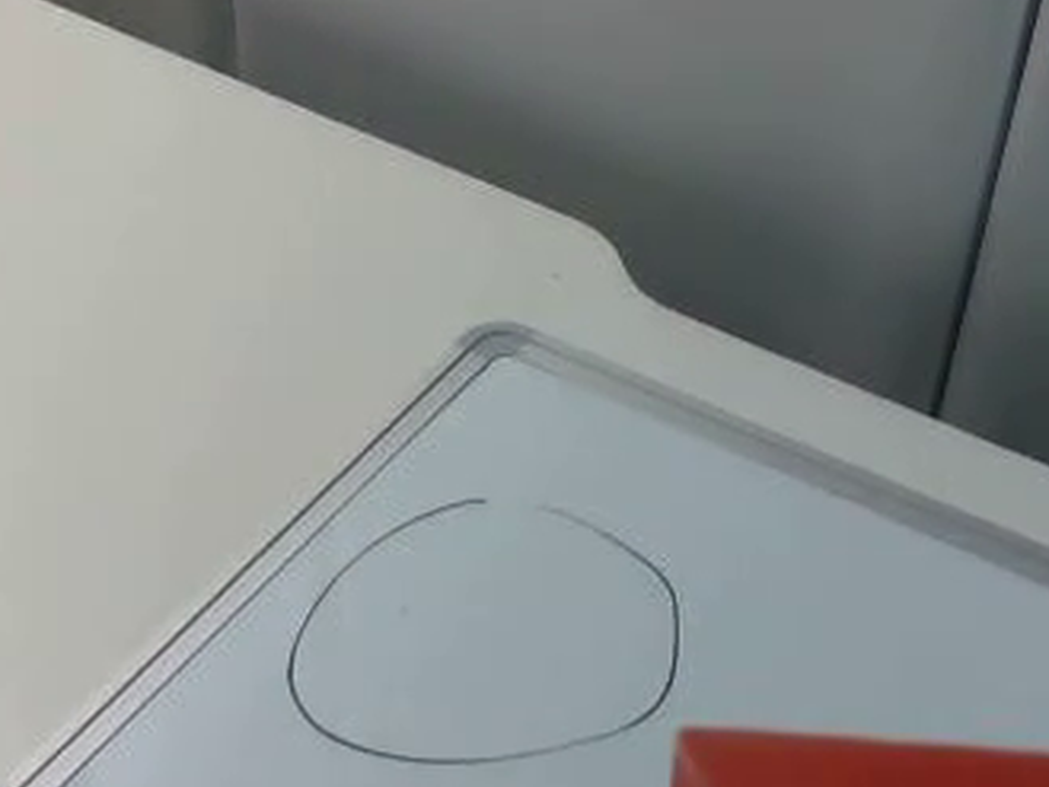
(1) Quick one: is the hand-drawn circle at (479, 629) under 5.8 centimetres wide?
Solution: no
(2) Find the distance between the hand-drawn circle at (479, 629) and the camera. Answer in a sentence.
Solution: It's 67.4 centimetres away.
